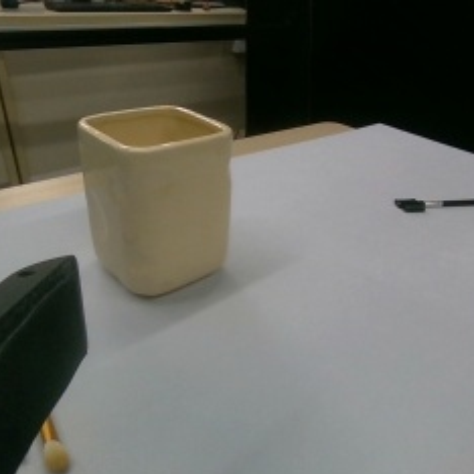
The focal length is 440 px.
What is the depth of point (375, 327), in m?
0.295
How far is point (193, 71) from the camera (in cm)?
171.7
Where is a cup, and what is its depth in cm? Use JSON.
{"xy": [154, 148], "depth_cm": 25.0}
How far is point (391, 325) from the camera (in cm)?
29.7
